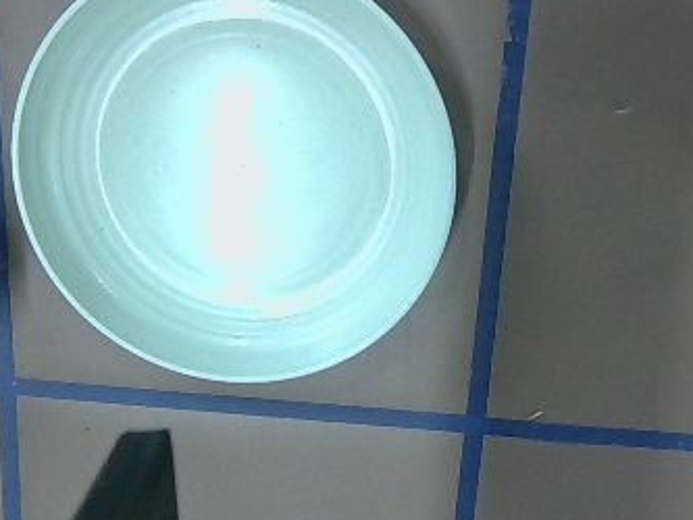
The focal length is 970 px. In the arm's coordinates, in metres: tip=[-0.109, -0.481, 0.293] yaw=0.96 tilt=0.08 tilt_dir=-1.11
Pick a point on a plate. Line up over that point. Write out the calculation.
Plate: pixel (238, 177)
Where the gripper would land: (457, 122)
Error right in the image ≈ -0.100 m
Error up in the image ≈ -0.023 m
Image right, in the arm's axes = (cos(yaw), sin(yaw)) = (cos(0.96), sin(0.96)) = (0.574, 0.819)
Image up, in the arm's axes = (-sin(yaw), cos(yaw)) = (-0.819, 0.574)
Move = error right × image right + error up × image up = -0.100 × (0.574, 0.819) + (-0.023) × (-0.819, 0.574) = (-0.039, -0.095) m
New position = tip + move = (-0.109, -0.481) + (-0.039, -0.095) = (-0.148, -0.576) m
Length of the move = √((-0.039)² + (-0.095)²) = 0.103 m
Lined up already (within 0.02 m)? 0.103 ≥ 0.02, so no
